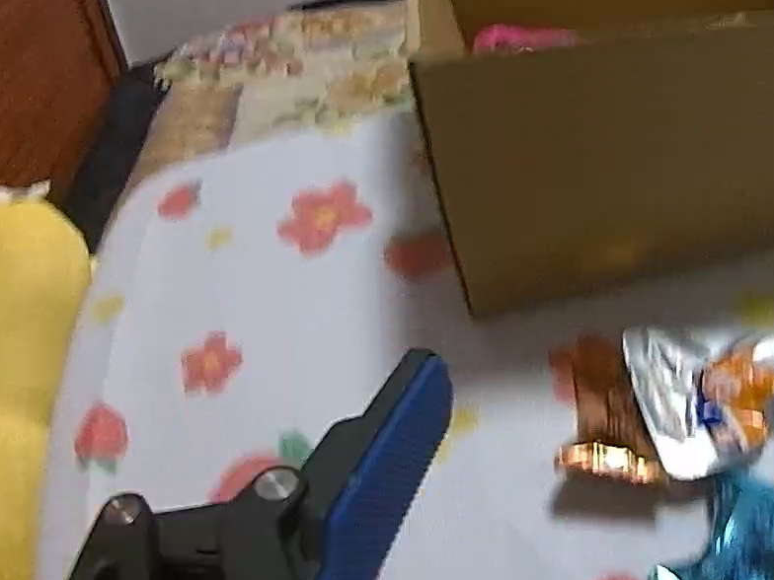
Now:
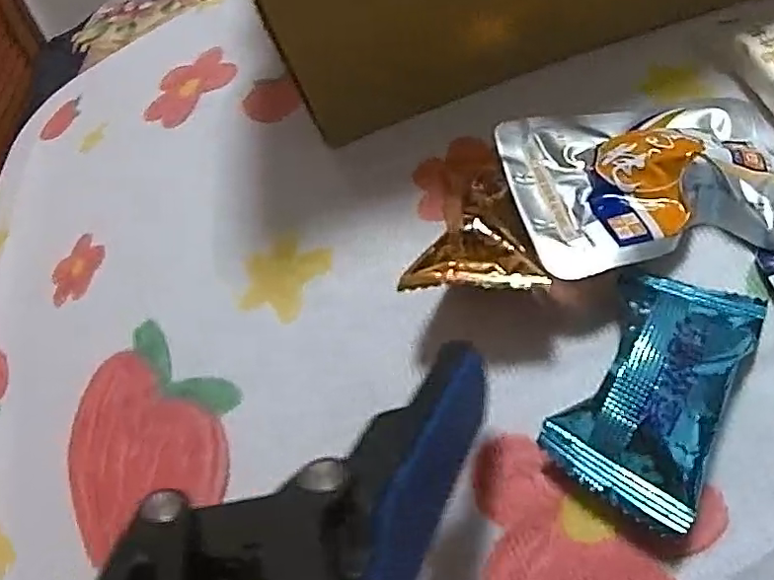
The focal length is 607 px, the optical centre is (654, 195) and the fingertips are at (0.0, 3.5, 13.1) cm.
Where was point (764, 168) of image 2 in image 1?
out of view
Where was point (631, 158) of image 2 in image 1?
[730, 386]
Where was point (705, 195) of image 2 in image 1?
out of view
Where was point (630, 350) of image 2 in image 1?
[722, 531]
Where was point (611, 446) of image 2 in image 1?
out of view
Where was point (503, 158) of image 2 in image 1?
[629, 364]
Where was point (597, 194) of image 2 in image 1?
[702, 405]
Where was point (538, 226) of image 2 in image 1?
[657, 427]
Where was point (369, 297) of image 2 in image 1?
[510, 457]
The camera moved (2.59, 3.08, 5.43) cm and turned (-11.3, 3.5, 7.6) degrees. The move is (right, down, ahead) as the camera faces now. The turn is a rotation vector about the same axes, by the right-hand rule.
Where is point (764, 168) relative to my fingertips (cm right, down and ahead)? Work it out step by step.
Match in image 1: out of view, so can't triangulate
Depth by eye ≈ 17.0 cm
Right of the camera = (x − centre x) × depth / focal length = (764 − 654) × 17.0 / 607 = 3.1 cm
Down from the camera = (y − centre y) × depth / focal length = (168 − 195) × 17.0 / 607 = -0.8 cm
From the fingertips = (right, down, depth) − fingertips = (3.1, -0.8, 17.0) − (0.0, 3.5, 13.1) = (3.1, -4.3, 3.9) cm
Between the fingers? no
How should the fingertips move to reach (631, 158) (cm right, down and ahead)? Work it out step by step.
Match in image 1: (730, 386)
Lens distortion: too large to triangulate
Depth by eye ≈ 16.1 cm
Right of the camera = (x − centre x) × depth / focal length = (631 − 654) × 16.1 / 607 = -0.6 cm
Down from the camera = (y − centre y) × depth / focal length = (158 − 195) × 16.1 / 607 = -1.0 cm
From the fingertips = (right, down, depth) − fingertips = (-0.6, -1.0, 16.1) − (0.0, 3.5, 13.1) = (-0.6, -4.5, 3.0) cm
Between the fingers? no
